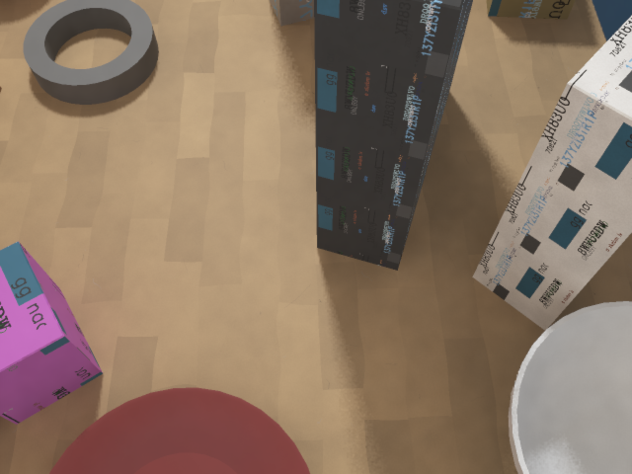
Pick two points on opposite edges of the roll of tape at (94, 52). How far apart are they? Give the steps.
True span ≈ 11.4 cm
Edges: (24, 52), (158, 52)
Span in the image = 158 − 24 = 134 px
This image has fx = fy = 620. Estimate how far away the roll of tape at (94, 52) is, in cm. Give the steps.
Distance = focal length × true span / span in the image = 620 × 11.4 / 134 = 52.7 cm
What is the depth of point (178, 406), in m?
0.394
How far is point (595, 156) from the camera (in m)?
0.297
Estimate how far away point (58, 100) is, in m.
0.543
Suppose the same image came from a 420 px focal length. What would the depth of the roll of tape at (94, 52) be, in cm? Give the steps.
Distance = focal length × true span / span in the image = 420 × 11.4 / 134 = 35.7 cm
